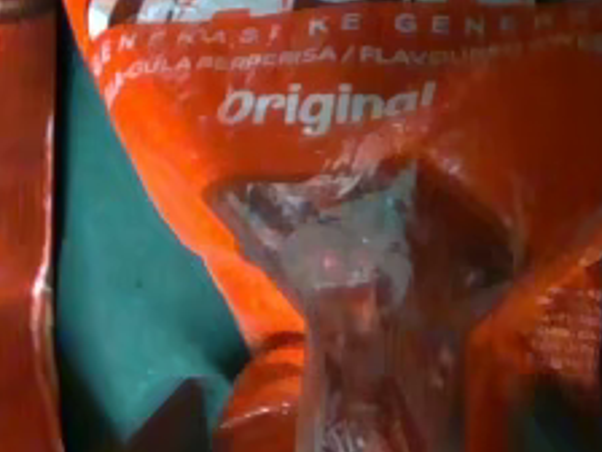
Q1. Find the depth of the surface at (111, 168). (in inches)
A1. 7

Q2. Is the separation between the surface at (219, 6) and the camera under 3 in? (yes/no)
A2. no

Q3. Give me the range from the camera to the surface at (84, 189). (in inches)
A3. 7

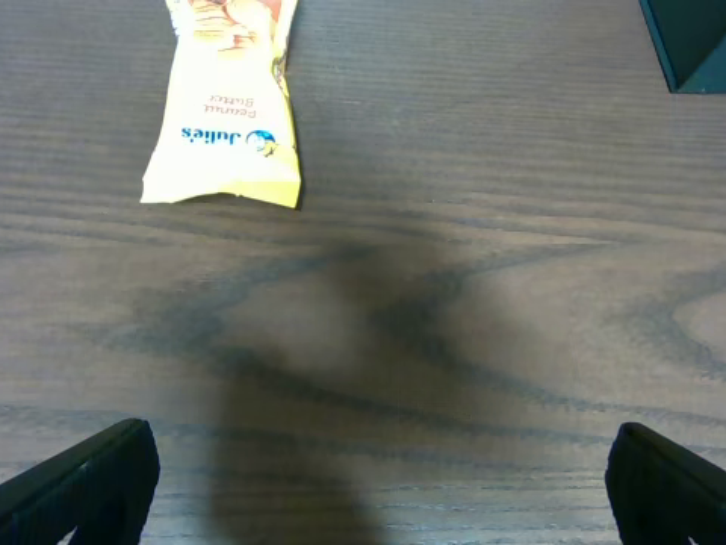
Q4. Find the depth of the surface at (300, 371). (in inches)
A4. 8

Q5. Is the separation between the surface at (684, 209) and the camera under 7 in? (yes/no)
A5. no

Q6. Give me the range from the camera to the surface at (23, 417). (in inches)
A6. 7

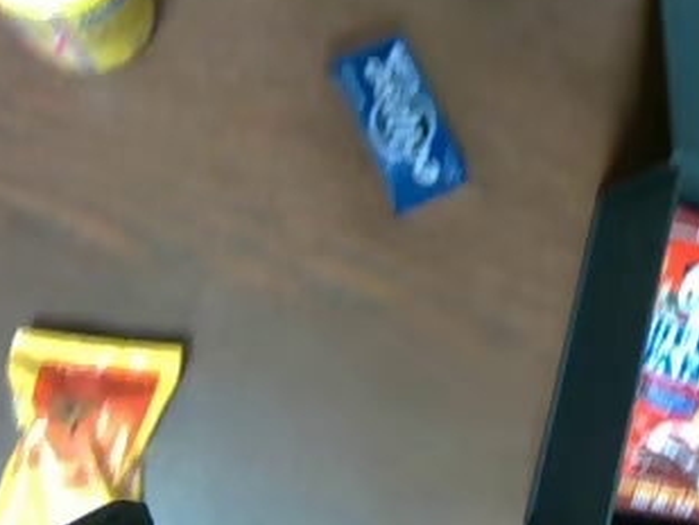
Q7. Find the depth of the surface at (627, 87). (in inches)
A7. 15

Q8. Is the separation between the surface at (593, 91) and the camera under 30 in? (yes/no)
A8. yes

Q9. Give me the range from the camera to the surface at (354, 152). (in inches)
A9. 14

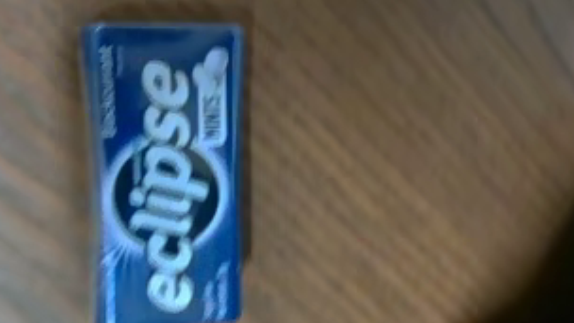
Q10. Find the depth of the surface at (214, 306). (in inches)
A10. 6

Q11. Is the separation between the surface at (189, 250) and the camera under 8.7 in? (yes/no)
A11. yes

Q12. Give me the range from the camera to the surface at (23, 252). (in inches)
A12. 6

